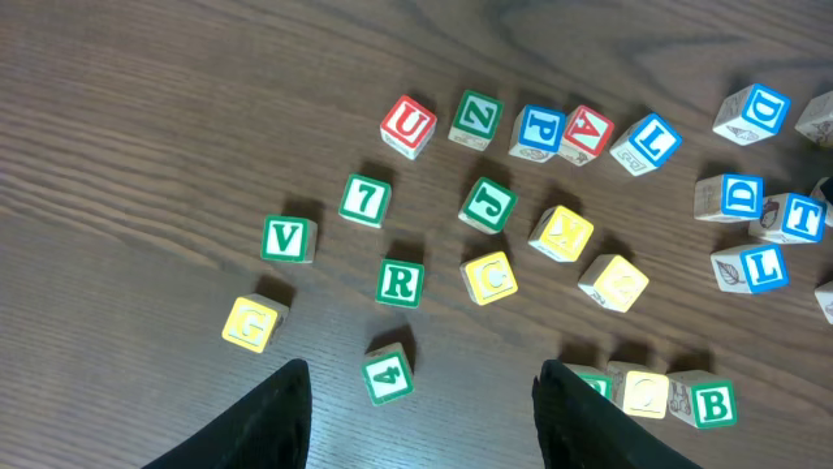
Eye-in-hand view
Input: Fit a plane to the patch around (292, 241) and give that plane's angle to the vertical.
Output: 89°.
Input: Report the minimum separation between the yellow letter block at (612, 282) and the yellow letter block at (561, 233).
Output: 2 centimeters.
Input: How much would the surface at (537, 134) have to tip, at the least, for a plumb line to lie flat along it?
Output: 90°.
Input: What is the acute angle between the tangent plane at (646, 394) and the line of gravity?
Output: 89°.
